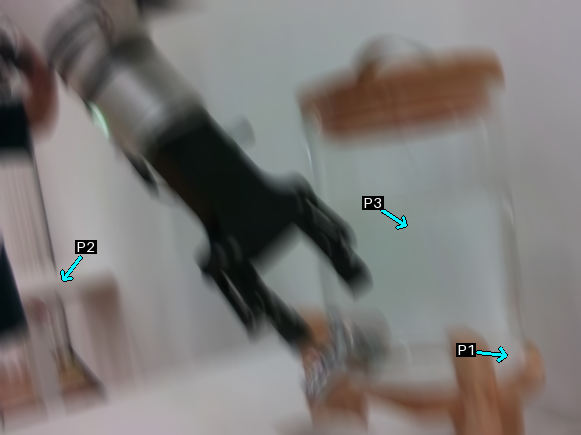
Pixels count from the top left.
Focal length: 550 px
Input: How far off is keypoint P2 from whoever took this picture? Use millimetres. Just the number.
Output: 2199
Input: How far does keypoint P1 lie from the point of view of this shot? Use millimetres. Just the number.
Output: 386
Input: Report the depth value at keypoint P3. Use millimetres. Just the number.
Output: 379
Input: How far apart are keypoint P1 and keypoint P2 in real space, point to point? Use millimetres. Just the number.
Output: 2110
